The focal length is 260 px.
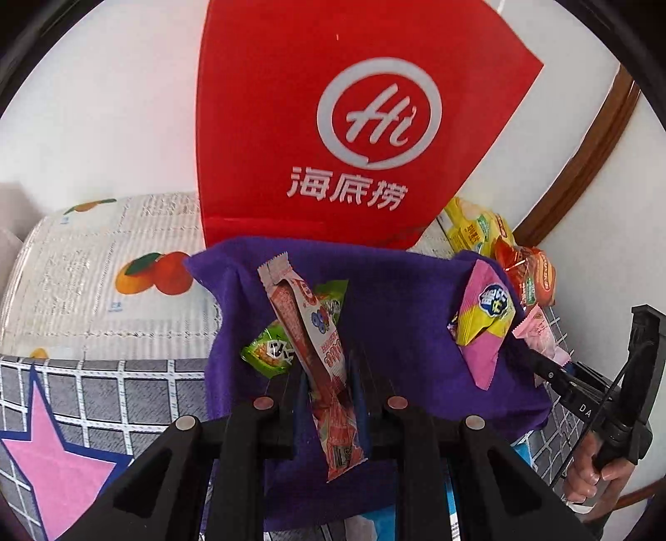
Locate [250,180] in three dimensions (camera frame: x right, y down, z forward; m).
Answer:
(-0.055, -0.076, 0.162)

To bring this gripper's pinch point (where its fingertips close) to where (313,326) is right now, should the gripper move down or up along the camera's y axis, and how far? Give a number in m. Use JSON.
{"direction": "up", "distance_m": 0.021}

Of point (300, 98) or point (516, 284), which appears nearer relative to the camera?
point (300, 98)

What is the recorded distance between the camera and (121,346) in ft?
0.490

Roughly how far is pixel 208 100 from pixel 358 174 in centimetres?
11.7

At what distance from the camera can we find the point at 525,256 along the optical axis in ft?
0.957

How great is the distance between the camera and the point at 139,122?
166 millimetres

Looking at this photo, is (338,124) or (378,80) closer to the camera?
(378,80)

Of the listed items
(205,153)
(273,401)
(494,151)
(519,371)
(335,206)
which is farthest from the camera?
(494,151)

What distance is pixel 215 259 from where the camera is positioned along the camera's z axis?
17.7cm

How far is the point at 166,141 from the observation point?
19.9 centimetres

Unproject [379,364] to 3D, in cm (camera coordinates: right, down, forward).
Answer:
(4.4, 6.4, 20.9)

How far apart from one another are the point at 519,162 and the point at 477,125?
0.336 metres

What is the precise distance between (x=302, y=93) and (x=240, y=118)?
38 millimetres

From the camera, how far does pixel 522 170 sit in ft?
1.172

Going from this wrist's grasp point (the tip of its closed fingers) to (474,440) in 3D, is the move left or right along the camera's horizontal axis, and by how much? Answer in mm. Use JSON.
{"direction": "right", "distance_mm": 41}

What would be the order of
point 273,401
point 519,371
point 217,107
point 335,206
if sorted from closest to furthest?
1. point 273,401
2. point 217,107
3. point 335,206
4. point 519,371

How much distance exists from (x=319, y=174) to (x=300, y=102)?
0.058 metres

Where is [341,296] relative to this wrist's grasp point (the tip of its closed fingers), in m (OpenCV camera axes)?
(0.008, -0.031, 0.025)

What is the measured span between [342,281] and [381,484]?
0.155 meters

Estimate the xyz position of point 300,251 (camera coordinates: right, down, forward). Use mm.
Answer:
(-24, -32, 212)

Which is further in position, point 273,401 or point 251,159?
point 251,159

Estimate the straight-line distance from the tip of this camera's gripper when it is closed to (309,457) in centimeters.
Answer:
8.5

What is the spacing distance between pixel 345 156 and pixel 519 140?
38.2cm

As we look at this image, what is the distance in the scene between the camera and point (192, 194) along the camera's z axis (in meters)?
0.260

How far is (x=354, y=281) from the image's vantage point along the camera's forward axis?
0.778 ft

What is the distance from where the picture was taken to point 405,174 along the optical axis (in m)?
0.179
